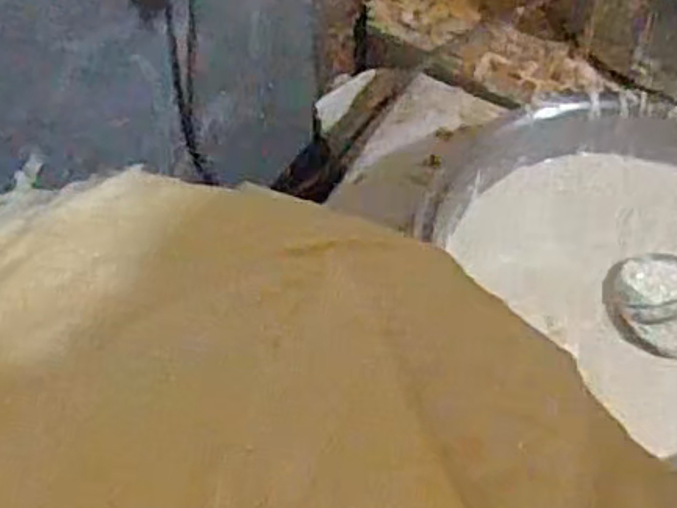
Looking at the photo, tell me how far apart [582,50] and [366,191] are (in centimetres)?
30.2

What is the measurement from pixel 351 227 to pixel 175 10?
35.6 centimetres

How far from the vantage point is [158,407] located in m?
0.543

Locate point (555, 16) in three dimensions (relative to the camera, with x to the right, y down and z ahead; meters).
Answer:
(0.243, -0.265, 1.001)

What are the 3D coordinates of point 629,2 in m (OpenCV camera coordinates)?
(0.304, -0.263, 0.933)

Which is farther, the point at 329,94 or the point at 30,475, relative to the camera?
the point at 329,94

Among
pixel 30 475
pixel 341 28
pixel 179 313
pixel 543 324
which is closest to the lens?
pixel 30 475

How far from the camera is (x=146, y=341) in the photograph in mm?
566

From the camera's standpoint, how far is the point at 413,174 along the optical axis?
971mm

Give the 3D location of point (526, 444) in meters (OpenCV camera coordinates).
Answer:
(0.111, 0.112, 0.543)

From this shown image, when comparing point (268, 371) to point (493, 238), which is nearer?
point (268, 371)

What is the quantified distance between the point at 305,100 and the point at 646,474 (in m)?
0.635

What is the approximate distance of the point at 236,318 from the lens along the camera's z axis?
0.573 meters

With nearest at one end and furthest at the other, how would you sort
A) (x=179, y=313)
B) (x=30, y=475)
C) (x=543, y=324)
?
(x=30, y=475) → (x=179, y=313) → (x=543, y=324)

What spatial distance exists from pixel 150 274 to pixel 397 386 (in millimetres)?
172

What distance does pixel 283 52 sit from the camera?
0.992 m

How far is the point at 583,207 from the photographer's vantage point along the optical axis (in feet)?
2.813

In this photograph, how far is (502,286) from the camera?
814 mm

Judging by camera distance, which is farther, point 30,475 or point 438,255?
point 438,255

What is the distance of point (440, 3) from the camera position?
1.068 meters

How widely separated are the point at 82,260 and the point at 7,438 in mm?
119

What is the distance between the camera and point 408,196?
0.958 meters

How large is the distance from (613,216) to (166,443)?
500mm
